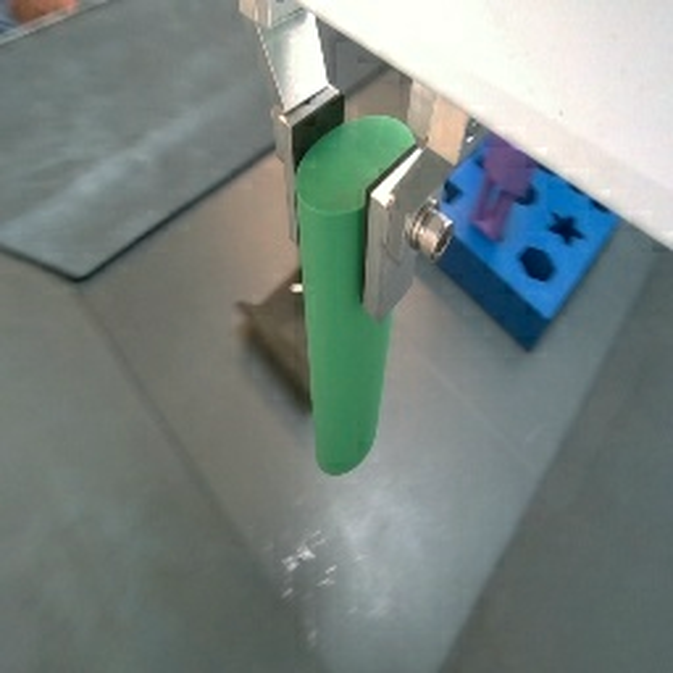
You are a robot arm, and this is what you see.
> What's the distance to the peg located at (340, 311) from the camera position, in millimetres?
Approx. 144 millimetres.
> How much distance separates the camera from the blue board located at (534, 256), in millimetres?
Approx. 501 millimetres.
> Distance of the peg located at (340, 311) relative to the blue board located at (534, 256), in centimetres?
Approx. 44.1 centimetres.
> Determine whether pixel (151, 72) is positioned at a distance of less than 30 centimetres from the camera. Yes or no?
No.
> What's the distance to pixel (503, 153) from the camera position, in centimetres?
Approx. 42.8 centimetres.
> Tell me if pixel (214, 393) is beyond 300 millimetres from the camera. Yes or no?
Yes.
